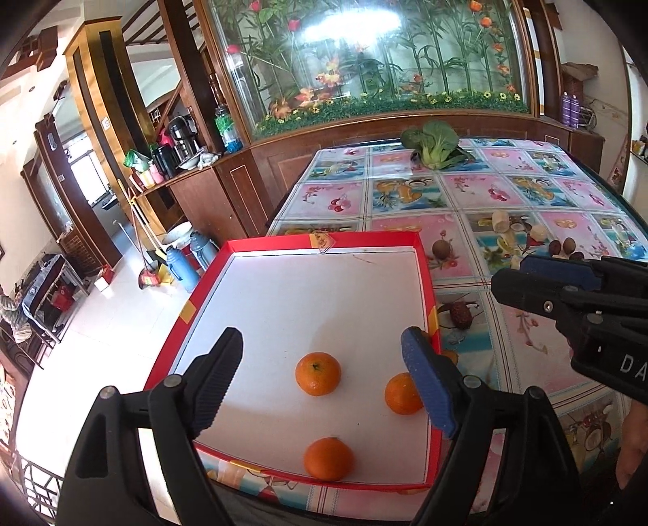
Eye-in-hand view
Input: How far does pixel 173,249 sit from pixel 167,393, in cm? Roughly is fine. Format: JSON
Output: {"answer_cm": 169}
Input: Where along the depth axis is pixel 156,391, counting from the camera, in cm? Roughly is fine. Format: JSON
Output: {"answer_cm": 6}
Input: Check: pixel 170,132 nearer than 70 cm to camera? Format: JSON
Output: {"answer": false}
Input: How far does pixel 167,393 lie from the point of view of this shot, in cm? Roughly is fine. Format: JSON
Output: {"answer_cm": 6}
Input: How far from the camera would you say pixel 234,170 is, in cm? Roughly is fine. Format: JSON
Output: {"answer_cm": 135}
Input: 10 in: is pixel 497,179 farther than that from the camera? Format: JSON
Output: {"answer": true}
